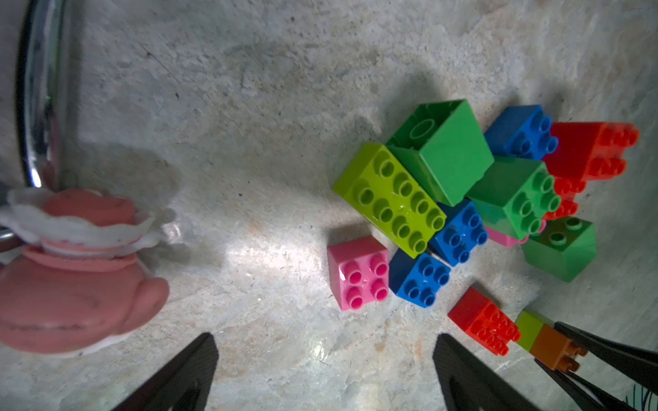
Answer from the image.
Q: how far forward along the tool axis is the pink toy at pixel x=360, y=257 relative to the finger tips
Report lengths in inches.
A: 1.6 in
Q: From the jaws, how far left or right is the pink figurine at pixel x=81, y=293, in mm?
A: Left by 84 mm
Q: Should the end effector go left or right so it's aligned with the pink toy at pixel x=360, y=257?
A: Right
